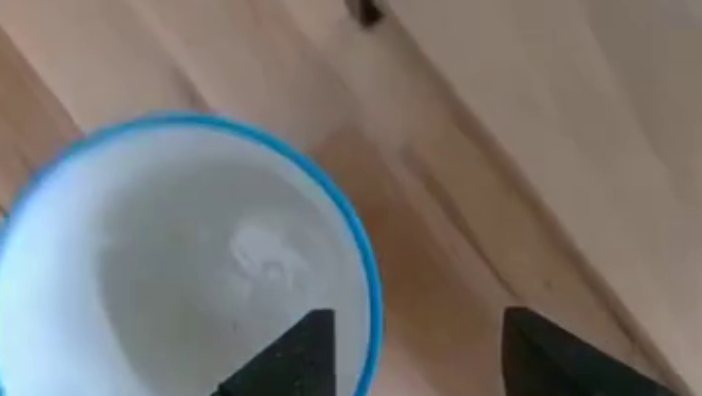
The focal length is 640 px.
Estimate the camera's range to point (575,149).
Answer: approx. 194 mm
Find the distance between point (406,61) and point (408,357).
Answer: approx. 111 mm
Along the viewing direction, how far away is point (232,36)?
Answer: approx. 245 mm
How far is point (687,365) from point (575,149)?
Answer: approx. 74 mm
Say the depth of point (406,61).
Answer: approx. 243 mm
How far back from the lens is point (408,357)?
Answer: approx. 235 mm
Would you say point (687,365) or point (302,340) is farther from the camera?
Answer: point (687,365)
